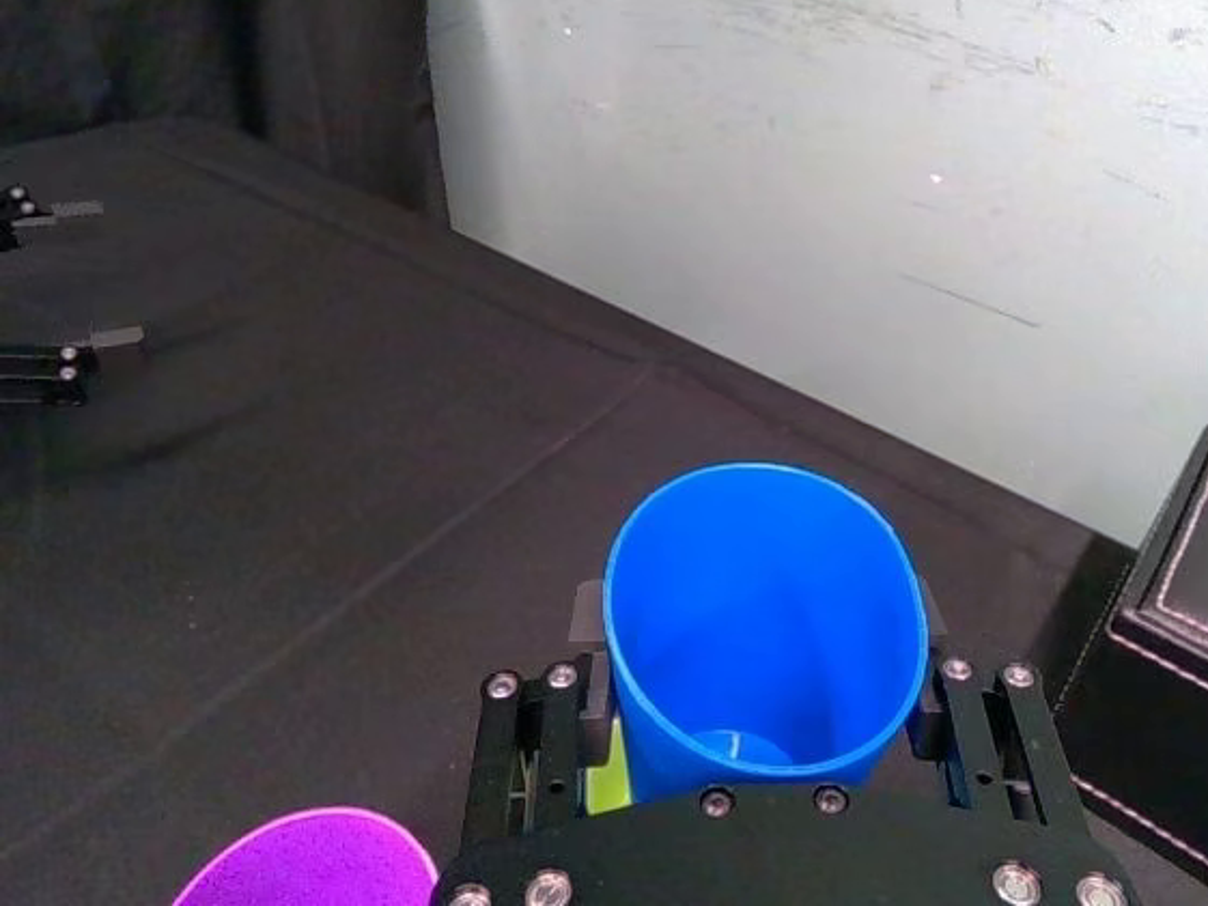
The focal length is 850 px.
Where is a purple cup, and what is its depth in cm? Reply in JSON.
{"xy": [336, 853], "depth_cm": 21.5}
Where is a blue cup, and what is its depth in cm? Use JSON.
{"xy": [763, 605], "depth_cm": 19.2}
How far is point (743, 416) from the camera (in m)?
0.476
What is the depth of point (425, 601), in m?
0.362
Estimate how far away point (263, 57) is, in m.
0.782
